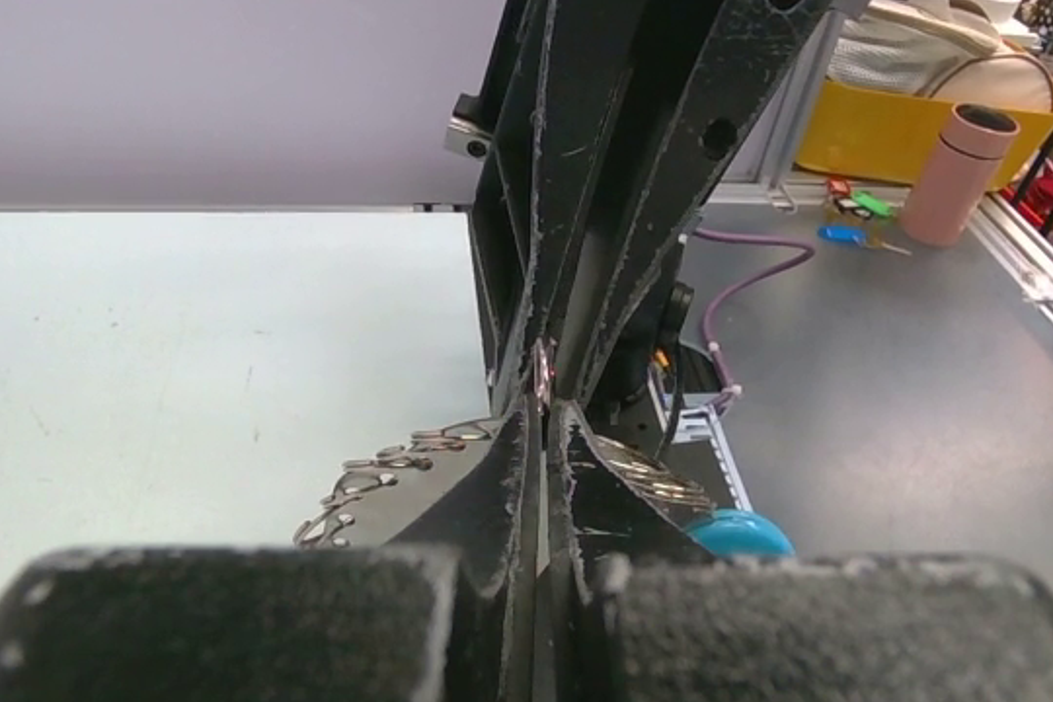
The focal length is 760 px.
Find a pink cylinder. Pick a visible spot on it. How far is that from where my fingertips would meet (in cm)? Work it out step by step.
Where the fingertips would meet: pixel (543, 412), depth: about 14.9 cm
Pink cylinder: pixel (977, 135), depth: about 72.0 cm
Ahead = object depth - fingertip depth = 72.0 - 14.9 = 57.1 cm
Right of the fingertips: about 40.7 cm
Down from the fingertips: about -19.5 cm
Total distance = sqrt(ahead^2 + right^2 + down^2) = sqrt(57.1^2 + 40.7^2 + (-19.5)^2) = 72.8 cm
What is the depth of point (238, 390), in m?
0.55
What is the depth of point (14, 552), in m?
0.44
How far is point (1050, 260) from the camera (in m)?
0.81
